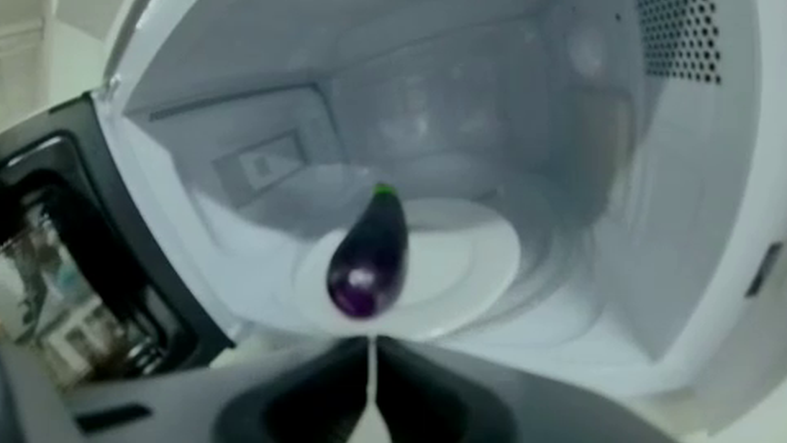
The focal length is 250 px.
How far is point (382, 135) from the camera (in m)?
0.33
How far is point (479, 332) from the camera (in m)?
0.12
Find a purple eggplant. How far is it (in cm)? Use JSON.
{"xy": [371, 256], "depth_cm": 12.6}
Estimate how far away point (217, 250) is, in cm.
18.5
